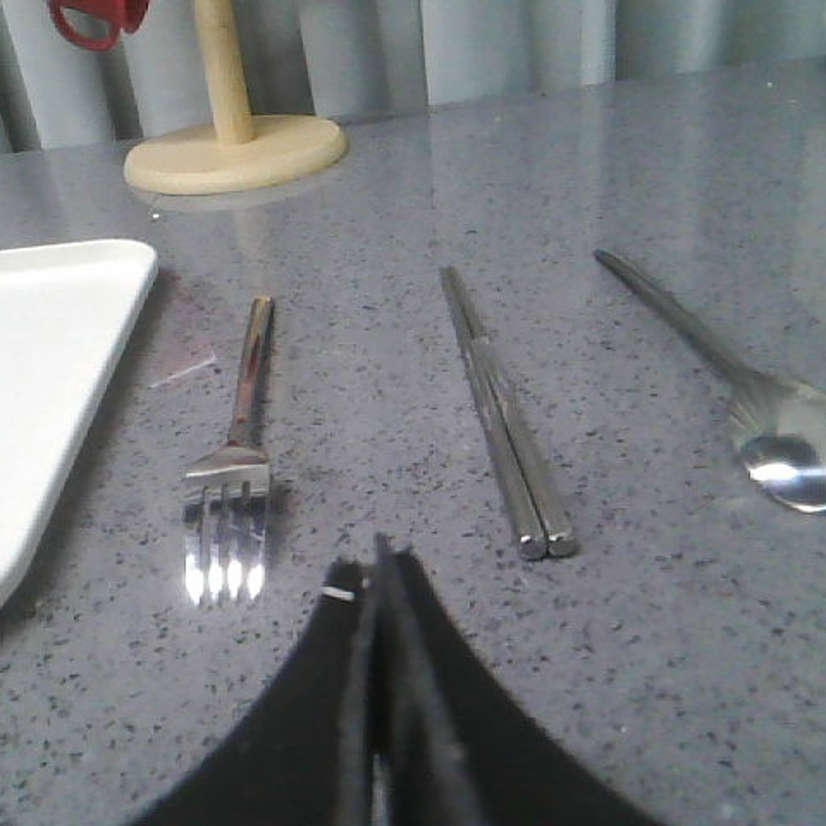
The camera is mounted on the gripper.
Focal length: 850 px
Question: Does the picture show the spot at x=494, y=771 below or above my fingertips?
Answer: below

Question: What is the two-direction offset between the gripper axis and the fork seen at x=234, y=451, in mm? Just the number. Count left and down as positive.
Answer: (+44, +39)

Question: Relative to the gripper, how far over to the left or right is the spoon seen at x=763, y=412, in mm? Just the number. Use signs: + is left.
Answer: -117

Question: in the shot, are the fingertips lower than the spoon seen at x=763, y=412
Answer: yes

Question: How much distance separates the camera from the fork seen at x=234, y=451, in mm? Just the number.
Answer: 264

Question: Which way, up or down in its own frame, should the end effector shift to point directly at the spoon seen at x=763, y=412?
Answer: down

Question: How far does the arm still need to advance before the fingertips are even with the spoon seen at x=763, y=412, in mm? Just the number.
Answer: 142

